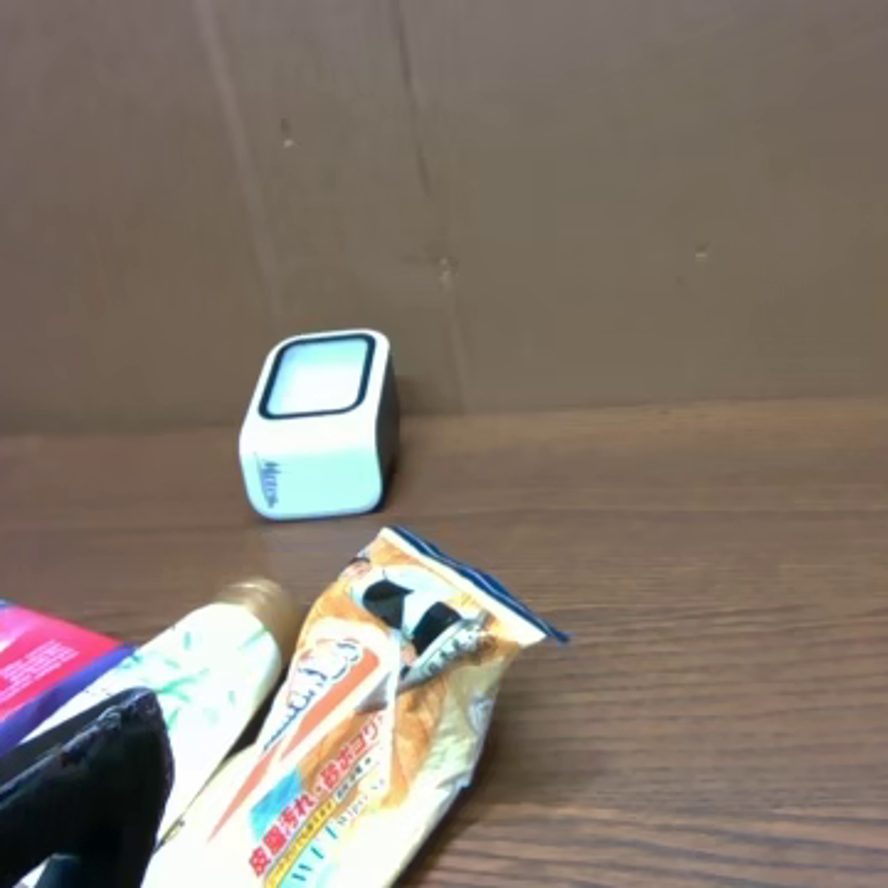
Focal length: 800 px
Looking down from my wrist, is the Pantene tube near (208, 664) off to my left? yes
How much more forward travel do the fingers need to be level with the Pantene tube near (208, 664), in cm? 19.4 centimetres
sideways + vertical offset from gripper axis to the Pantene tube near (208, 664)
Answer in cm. left: 14.6 centimetres / down: 15.5 centimetres
